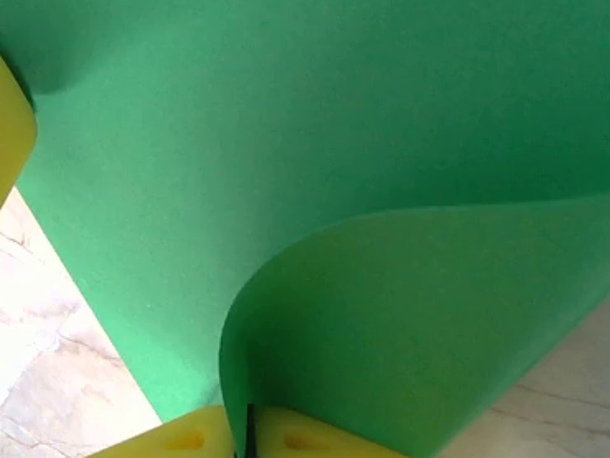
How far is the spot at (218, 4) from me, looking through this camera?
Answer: It's roughly 6.2 cm from the lens.
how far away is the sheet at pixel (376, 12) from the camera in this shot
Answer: I'd estimate 5.5 cm.
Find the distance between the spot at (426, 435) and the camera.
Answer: Looks like 8.2 cm.
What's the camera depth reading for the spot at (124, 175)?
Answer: About 8.5 cm.
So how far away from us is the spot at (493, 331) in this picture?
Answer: Roughly 6.8 cm from the viewpoint.
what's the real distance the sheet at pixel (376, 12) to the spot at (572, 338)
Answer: 3.6 cm or so.
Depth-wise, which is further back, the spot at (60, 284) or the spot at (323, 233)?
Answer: The spot at (60, 284) is farther.
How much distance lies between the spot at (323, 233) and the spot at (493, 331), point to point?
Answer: I'd say 2.0 cm.
